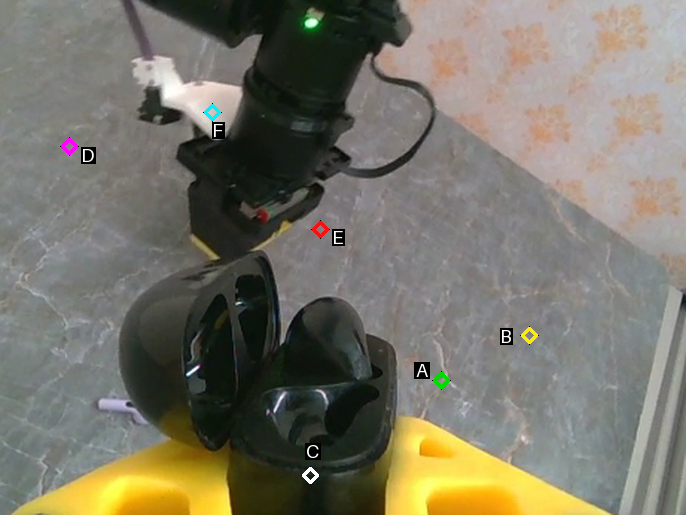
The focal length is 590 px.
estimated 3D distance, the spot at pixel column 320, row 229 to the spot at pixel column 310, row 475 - 0.415 m
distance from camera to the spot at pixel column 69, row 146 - 0.430 m
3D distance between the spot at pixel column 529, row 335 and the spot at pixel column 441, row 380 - 0.109 m
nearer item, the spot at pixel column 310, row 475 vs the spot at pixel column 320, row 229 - the spot at pixel column 310, row 475
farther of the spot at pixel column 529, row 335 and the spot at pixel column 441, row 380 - the spot at pixel column 529, row 335
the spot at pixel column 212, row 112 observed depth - 0.354 m
